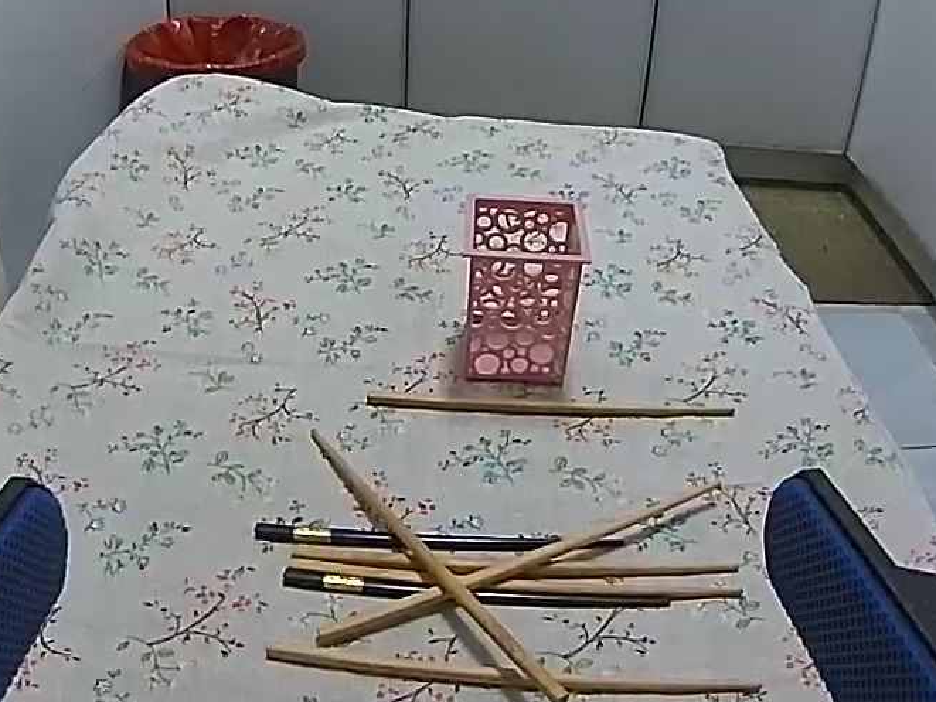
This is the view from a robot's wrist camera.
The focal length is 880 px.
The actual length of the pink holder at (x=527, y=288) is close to 0.12 m.
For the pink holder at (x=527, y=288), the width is 0.07 m.
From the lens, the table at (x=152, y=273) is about 0.65 m away.
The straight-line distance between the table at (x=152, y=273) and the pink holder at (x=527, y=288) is 0.30 m.
